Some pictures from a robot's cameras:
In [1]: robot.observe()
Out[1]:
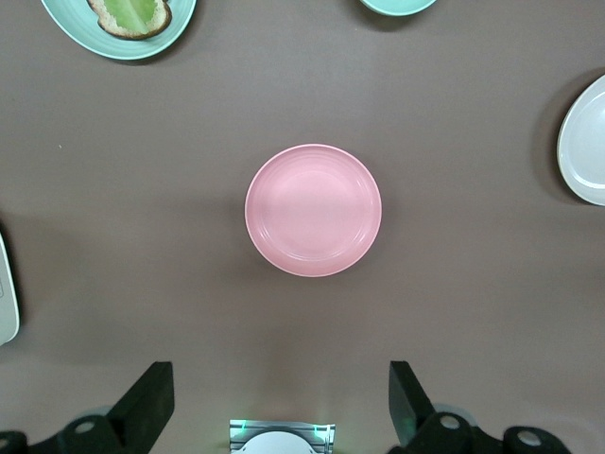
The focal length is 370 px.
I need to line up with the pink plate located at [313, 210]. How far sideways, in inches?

Right: 0.8 inches

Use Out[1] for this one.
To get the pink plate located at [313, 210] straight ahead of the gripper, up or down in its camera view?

Up

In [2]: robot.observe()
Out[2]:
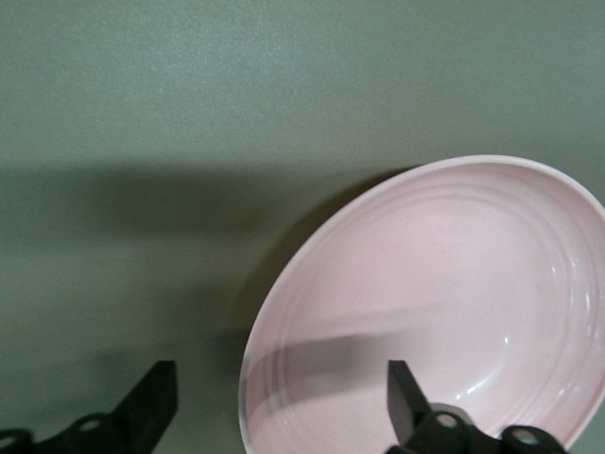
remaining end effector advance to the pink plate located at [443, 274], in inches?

~0.6 inches

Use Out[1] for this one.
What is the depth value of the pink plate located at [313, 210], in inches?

~21.7 inches

